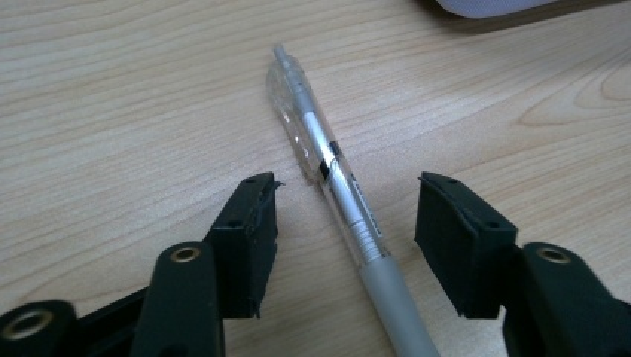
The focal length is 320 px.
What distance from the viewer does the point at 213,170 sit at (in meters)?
0.118

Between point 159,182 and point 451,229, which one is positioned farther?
point 159,182

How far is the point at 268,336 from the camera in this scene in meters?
0.097

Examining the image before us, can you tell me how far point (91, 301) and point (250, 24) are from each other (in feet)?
0.416

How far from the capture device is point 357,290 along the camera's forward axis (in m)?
0.104

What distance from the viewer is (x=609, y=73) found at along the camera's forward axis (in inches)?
5.93

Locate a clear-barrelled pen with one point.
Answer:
(328, 168)

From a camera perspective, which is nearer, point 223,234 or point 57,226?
point 223,234

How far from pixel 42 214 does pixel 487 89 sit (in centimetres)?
17.9

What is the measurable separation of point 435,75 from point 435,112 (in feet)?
0.067

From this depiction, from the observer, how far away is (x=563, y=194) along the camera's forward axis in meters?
0.123

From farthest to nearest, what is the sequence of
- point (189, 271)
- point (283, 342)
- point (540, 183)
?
point (540, 183) > point (283, 342) > point (189, 271)

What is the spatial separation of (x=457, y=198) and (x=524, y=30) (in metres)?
0.134

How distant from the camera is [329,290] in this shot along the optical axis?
0.340ft

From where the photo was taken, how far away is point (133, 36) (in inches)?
5.57

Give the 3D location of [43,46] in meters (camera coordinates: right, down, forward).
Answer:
(-0.115, -0.056, 0.136)

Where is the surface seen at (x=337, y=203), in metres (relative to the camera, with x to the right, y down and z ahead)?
(0.008, 0.008, 0.108)

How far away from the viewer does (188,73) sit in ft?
0.444
